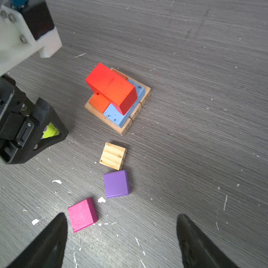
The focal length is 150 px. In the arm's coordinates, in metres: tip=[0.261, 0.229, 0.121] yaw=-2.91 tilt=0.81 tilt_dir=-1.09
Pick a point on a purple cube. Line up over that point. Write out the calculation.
Purple cube: pixel (116, 184)
Going straight down, the gripper lands at: (142, 202)
Error right in the image ≈ -0.031 m
Error up in the image ≈ 0.022 m
Image right, in the arm's axes = (cos(yaw), sin(yaw)) = (cos(-2.91), sin(-2.91)) = (-0.973, -0.230)
Image up, in the arm's axes = (-sin(yaw), cos(yaw)) = (0.230, -0.973)
Move = error right · image right + error up · image up = -0.031 · (-0.973, -0.230) + 0.022 · (0.230, -0.973) = (0.035, -0.014) m
Goal = tip + move = (0.261, 0.229) + (0.035, -0.014) = (0.296, 0.215) m
Distance to move = √(0.035² + (-0.014)²) = 0.038 m
Already lined up (within 0.02 m)? 0.038 ≥ 0.02, so no
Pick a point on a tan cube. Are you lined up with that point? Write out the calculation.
Tan cube: pixel (113, 156)
Going straight down, the gripper lands at: (142, 202)
Error right in the image ≈ -0.036 m
Error up in the image ≈ 0.056 m
Image right, in the arm's axes = (cos(yaw), sin(yaw)) = (cos(-2.91), sin(-2.91)) = (-0.973, -0.230)
Image up, in the arm's axes = (-sin(yaw), cos(yaw)) = (0.230, -0.973)
Move = error right · image right + error up · image up = -0.036 · (-0.973, -0.230) + 0.056 · (0.230, -0.973) = (0.048, -0.046) m
Goal = tip + move = (0.261, 0.229) + (0.048, -0.046) = (0.309, 0.183) m
Distance to move = √(0.048² + (-0.046)²) = 0.066 m
Lined up (within 0.02 m)? 0.066 ≥ 0.02, so no
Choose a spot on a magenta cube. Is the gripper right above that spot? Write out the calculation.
Magenta cube: pixel (82, 214)
Going straight down, the gripper lands at: (142, 202)
Error right in the image ≈ -0.076 m
Error up in the image ≈ -0.014 m
Image right, in the arm's axes = (cos(yaw), sin(yaw)) = (cos(-2.91), sin(-2.91)) = (-0.973, -0.230)
Image up, in the arm's axes = (-sin(yaw), cos(yaw)) = (0.230, -0.973)
Move = error right · image right + error up · image up = -0.076 · (-0.973, -0.230) + (-0.014) · (0.230, -0.973) = (0.071, 0.031) m
Goal = tip + move = (0.261, 0.229) + (0.071, 0.031) = (0.332, 0.260) m
Distance to move = √(0.071² + 0.031²) = 0.077 m
Lined up (within 0.02 m)? 0.077 ≥ 0.02, so no
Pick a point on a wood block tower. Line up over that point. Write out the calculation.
Wood block tower: pixel (116, 97)
Going straight down, the gripper lands at: (142, 202)
Error right in the image ≈ -0.018 m
Error up in the image ≈ 0.111 m
Image right, in the arm's axes = (cos(yaw), sin(yaw)) = (cos(-2.91), sin(-2.91)) = (-0.973, -0.230)
Image up, in the arm's axes = (-sin(yaw), cos(yaw)) = (0.230, -0.973)
Move = error right · image right + error up · image up = -0.018 · (-0.973, -0.230) + 0.111 · (0.230, -0.973) = (0.043, -0.104) m
Goal = tip + move = (0.261, 0.229) + (0.043, -0.104) = (0.304, 0.125) m
Distance to move = √(0.043² + (-0.104)²) = 0.113 m
Already lined up (within 0.02 m)? 0.113 ≥ 0.02, so no
